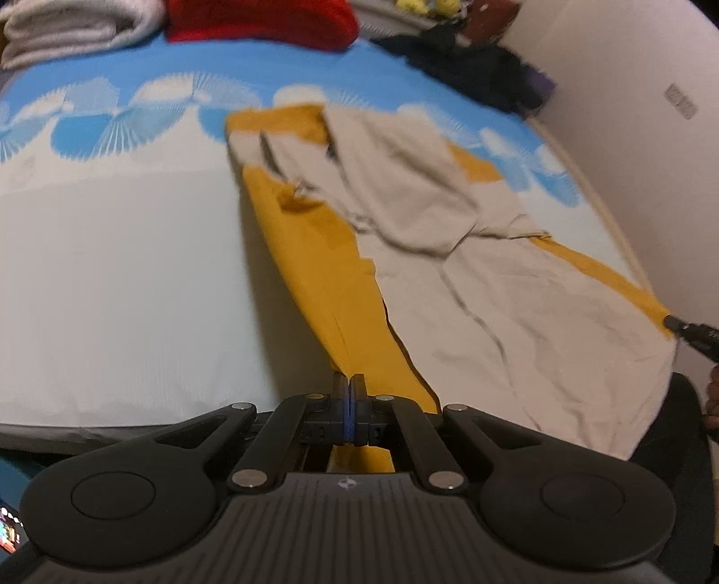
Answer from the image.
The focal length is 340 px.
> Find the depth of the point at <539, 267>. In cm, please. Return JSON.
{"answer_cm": 52.9}
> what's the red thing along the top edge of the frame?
It's a piece of red fabric, bunched or folded on the bed.
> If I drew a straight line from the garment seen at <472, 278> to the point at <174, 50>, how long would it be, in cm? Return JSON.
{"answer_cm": 88.6}
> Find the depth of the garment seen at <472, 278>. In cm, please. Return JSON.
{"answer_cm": 44.9}
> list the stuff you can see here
A bed with a blue and white patterned cover, a yellow and beige garment, red, black and whitish folded or bunched fabrics, black grippers and a wall.
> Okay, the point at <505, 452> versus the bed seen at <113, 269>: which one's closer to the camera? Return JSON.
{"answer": "point at <505, 452>"}
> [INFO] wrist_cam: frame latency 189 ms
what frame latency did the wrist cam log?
189 ms
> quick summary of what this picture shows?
A black gripper is holding the edge of a yellow and beige garment spread over a bed, with another gripper partly in view on the right.
